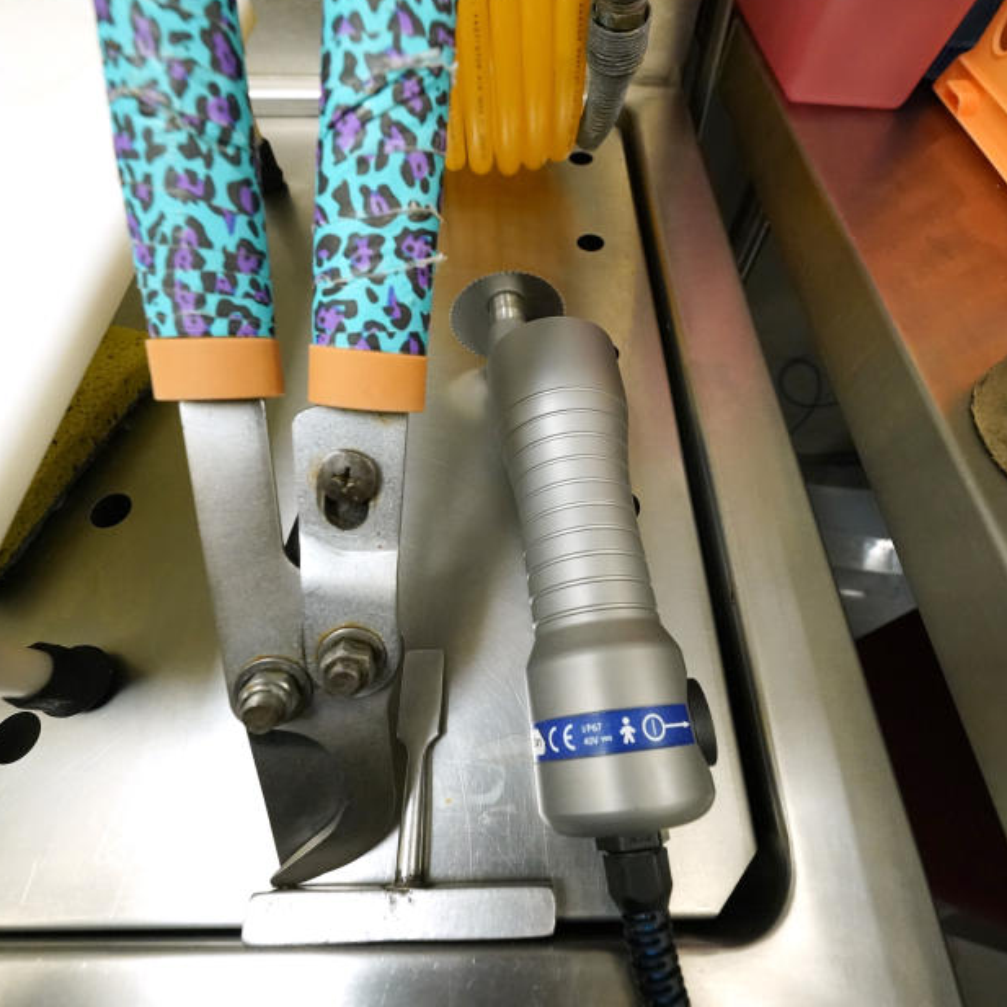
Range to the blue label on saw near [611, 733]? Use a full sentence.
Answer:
Relative to the camera, the blue label on saw near [611, 733] sits at a depth of 9.2 in.
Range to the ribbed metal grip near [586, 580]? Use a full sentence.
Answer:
Relative to the camera, the ribbed metal grip near [586, 580] sits at a depth of 10.2 in.
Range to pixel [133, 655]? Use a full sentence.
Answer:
Relative to the camera, pixel [133, 655] sits at a depth of 12.9 in.
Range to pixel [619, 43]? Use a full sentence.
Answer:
Relative to the camera, pixel [619, 43] sits at a depth of 14.9 in.
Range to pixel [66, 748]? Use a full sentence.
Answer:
Relative to the camera, pixel [66, 748] sits at a depth of 12.3 in.
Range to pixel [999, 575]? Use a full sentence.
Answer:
Relative to the camera, pixel [999, 575] sits at a depth of 11.1 in.
